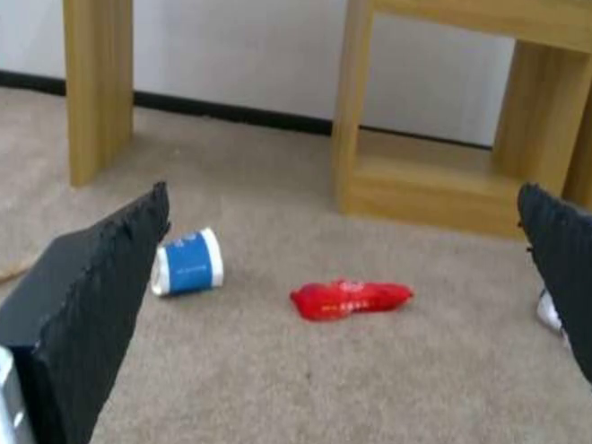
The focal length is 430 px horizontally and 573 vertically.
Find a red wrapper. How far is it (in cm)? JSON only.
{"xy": [352, 300], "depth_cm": 76.5}
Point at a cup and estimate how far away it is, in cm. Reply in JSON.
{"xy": [187, 262], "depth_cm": 73.7}
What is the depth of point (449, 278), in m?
0.929
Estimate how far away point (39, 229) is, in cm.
84.0
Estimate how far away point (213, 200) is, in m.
1.058
